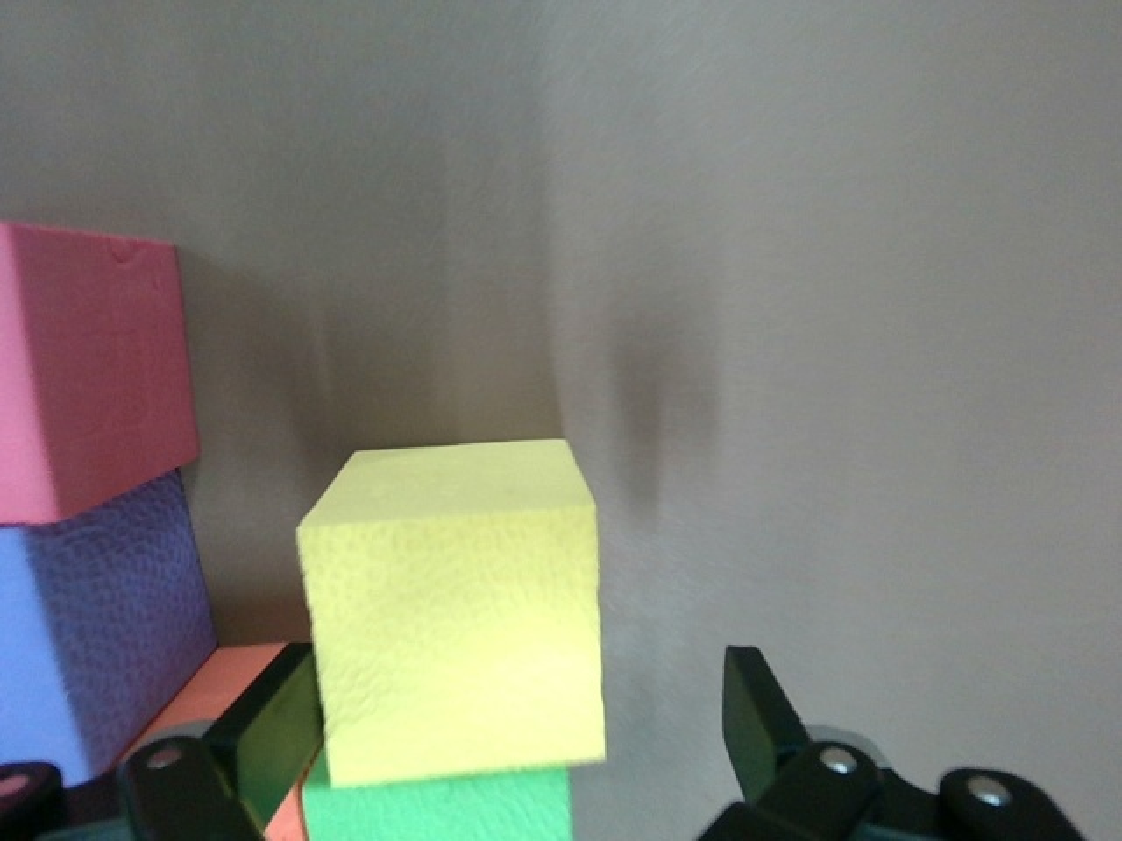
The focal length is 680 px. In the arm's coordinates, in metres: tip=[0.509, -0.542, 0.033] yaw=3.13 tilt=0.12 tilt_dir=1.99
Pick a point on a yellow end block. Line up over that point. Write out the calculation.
Yellow end block: pixel (458, 603)
Going straight down, the gripper lands at: (523, 684)
Offset right in the picture ~ -0.011 m
Offset up in the picture ~ 0.034 m
Picture right, in the arm's axes = (cos(yaw), sin(yaw)) = (cos(3.13), sin(3.13)) = (-1.000, 0.012)
Picture up, in the arm's axes = (-sin(yaw), cos(yaw)) = (-0.012, -1.000)
Move = offset right * picture right + offset up * picture up = -0.011 * (-1.000, 0.012) + 0.034 * (-0.012, -1.000) = (0.011, -0.034) m
Target = tip + move = (0.509, -0.542) + (0.011, -0.034) = (0.520, -0.576) m
Distance to move = sqrt(0.011**2 + (-0.034)**2) = 0.036 m
Lined up already (within 0.02 m)? 0.036 >= 0.02, so no
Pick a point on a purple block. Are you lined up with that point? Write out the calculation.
Purple block: pixel (99, 615)
Going straight down, the gripper lands at: (523, 684)
Offset right in the picture ~ -0.095 m
Offset up in the picture ~ 0.023 m
Picture right, in the arm's axes = (cos(yaw), sin(yaw)) = (cos(3.13), sin(3.13)) = (-1.000, 0.012)
Picture up, in the arm's axes = (-sin(yaw), cos(yaw)) = (-0.012, -1.000)
Move = offset right * picture right + offset up * picture up = -0.095 * (-1.000, 0.012) + 0.023 * (-0.012, -1.000) = (0.095, -0.024) m
Target = tip + move = (0.509, -0.542) + (0.095, -0.024) = (0.604, -0.566) m
Distance to move = sqrt(0.095**2 + (-0.024)**2) = 0.098 m
Lined up (within 0.02 m)? 0.098 >= 0.02, so no
